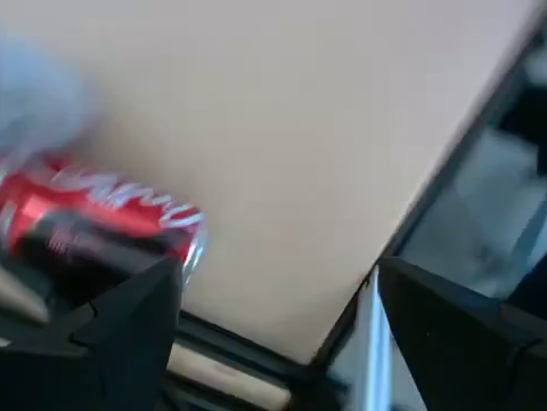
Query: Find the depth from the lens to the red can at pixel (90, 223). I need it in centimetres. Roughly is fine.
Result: 21 centimetres
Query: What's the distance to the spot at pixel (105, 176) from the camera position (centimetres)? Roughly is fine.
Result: 24 centimetres
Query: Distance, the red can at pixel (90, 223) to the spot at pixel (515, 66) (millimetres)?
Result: 347 millimetres
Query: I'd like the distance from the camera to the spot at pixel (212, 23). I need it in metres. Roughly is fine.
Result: 0.24 metres
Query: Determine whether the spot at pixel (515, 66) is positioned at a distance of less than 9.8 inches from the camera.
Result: No
